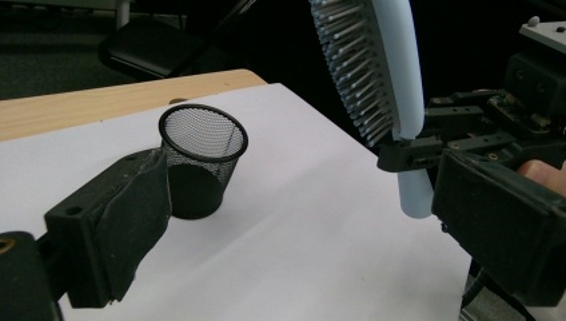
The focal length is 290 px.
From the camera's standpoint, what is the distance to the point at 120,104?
45.2 cm

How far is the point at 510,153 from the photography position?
0.185 meters

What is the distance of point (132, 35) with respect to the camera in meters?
1.015

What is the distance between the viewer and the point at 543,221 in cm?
5.9

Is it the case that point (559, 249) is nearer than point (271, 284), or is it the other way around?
point (559, 249)

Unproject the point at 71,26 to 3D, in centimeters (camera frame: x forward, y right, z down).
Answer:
(168.5, -124.0, -78.8)

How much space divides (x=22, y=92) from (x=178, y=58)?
74.9 cm

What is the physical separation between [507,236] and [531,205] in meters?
0.010

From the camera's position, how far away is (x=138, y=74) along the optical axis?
93.3 centimetres

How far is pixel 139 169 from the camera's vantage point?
0.073 metres

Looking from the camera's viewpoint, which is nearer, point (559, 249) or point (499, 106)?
point (559, 249)

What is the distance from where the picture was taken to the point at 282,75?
132.6 cm

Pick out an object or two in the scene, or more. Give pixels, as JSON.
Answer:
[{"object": "black mesh cup", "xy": [200, 161]}]

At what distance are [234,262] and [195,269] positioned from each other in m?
0.041

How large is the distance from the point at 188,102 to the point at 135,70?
1.906 feet

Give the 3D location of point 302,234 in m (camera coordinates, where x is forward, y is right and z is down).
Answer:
(0.372, 0.025, 0.095)

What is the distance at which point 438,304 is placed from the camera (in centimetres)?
37.2

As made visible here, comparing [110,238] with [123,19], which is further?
[123,19]
